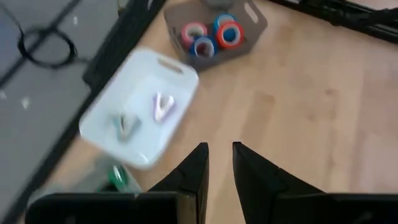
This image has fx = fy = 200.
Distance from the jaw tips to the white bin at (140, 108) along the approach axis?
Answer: ~30.4cm
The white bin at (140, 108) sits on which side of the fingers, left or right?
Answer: left
